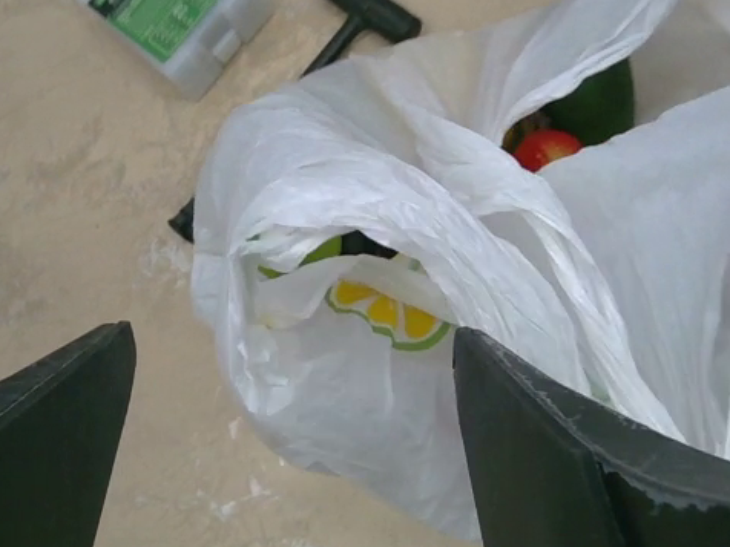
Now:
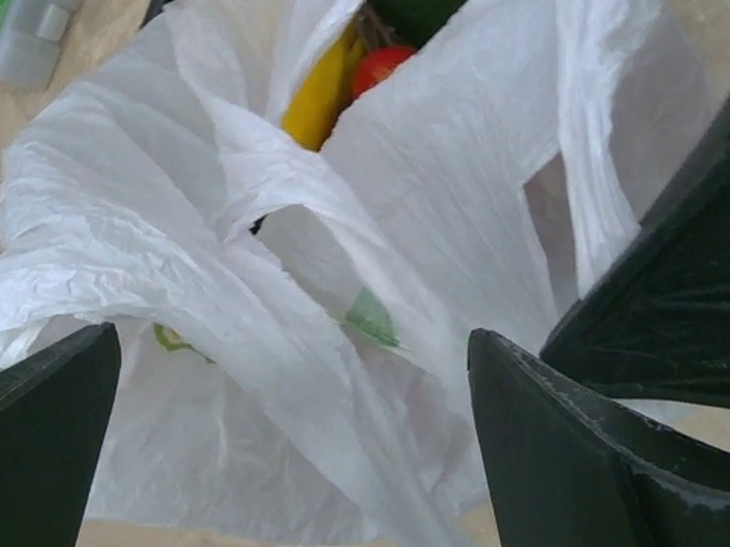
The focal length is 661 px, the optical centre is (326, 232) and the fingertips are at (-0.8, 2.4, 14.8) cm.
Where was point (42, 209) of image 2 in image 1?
[332, 150]
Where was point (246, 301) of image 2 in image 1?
[507, 260]
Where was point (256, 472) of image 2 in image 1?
[410, 434]
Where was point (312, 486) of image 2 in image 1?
[444, 466]
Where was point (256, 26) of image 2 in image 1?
[448, 85]
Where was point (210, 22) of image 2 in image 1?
[415, 71]
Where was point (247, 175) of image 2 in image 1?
[478, 181]
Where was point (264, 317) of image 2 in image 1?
[520, 276]
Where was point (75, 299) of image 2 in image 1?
[377, 217]
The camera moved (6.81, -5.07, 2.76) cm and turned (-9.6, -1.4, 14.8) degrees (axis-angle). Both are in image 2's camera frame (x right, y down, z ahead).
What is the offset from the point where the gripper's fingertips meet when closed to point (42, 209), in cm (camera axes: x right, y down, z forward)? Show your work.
In image 1: (332, 150)
Lens distortion: small
Corrected for the turn = (332, 150) rotated by (9.6, 1.4, -14.8) degrees = (312, 34)
Disparity in x = 312 − 42 = 270 px
Pixels from centre = 312 − 326 = -14 px
Depth = (focal length × move right − pixels from centre × move ahead) / disparity = (661 × 6.81 − (-14) × 2.76) / 270 = (4501.41 − (-38.64)) / 270 = 4540.05 / 270 = 16.8 cm
Right of the camera = (x − centre x) × depth / focal length = (42 − 326) × 16.8 / 661 = -7.2 cm
Down from the camera = (y − centre y) × depth / focal length = (209 − 232) × 16.8 / 661 = -0.6 cm
Offset = (right, down, depth) − fingertips = (-7.2, -0.6, 16.8) − (-0.8, 2.4, 14.8) = (-6.4, -3.0, 2.0) cm
If I closed now, would that point be between the fingertips? no
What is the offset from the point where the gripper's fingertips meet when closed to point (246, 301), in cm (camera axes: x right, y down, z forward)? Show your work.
In image 1: (507, 260)
Lens distortion: small
Corrected for the turn = (507, 260) rotated by (9.6, 1.4, -14.8) degrees = (514, 99)
Disparity in x = 514 − 246 = 268 px
Pixels from centre = 514 − 326 = 188 px
Depth = (focal length × move right − pixels from centre × move ahead) / disparity = (661 × 6.81 − 188 × 2.76) / 268 = (4501.41 − 518.88) / 268 = 3982.53 / 268 = 14.9 cm
Right of the camera = (x − centre x) × depth / focal length = (246 − 326) × 14.9 / 661 = -1.8 cm
Down from the camera = (y − centre y) × depth / focal length = (301 − 232) × 14.9 / 661 = 1.6 cm
Offset = (right, down, depth) − fingertips = (-1.8, 1.6, 14.9) − (-0.8, 2.4, 14.8) = (-1.0, -0.8, 0.1) cm
If I closed now, would that point be between the fingertips? maybe
